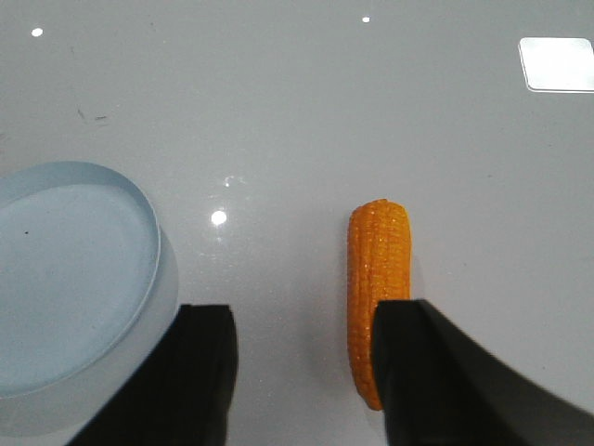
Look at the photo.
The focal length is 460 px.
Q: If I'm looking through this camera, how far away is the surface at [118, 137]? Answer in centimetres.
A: 41.7 centimetres
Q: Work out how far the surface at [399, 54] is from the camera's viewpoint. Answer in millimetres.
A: 453 millimetres
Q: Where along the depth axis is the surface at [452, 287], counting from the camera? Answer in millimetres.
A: 330 millimetres
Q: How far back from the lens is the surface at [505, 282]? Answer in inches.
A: 13.0 inches
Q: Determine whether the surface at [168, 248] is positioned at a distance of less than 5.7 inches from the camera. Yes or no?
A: no
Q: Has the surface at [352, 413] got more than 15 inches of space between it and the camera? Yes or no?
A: no
